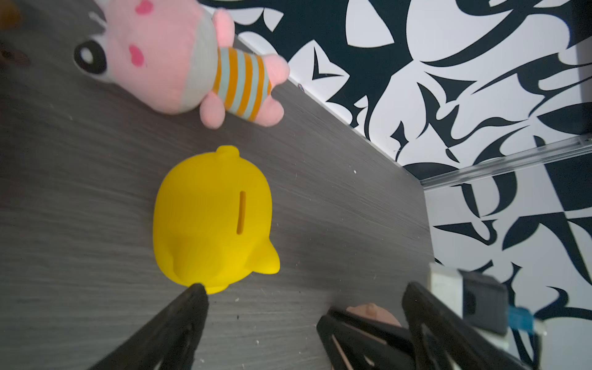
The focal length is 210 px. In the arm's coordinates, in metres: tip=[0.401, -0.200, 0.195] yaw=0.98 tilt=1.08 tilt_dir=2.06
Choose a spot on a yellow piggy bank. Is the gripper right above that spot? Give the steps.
Yellow piggy bank: pixel (212, 208)
Spot straight below the gripper: (219, 287)
Error right in the image: about -0.023 m
Error up in the image: about 0.051 m
Image right, in the arm's axes = (cos(yaw), sin(yaw)) = (cos(0.98), sin(0.98)) = (0.557, 0.830)
Image up, in the arm's axes = (-sin(yaw), cos(yaw)) = (-0.830, 0.557)
Move = error right * image right + error up * image up = -0.023 * (0.557, 0.830) + 0.051 * (-0.830, 0.557) = (-0.055, 0.009) m
New position = tip + move = (0.401, -0.200) + (-0.055, 0.009) = (0.346, -0.191) m
Length of the move = sqrt((-0.055)^2 + 0.009^2) = 0.056 m
Lined up (within 0.02 m)? 0.056 >= 0.02, so no
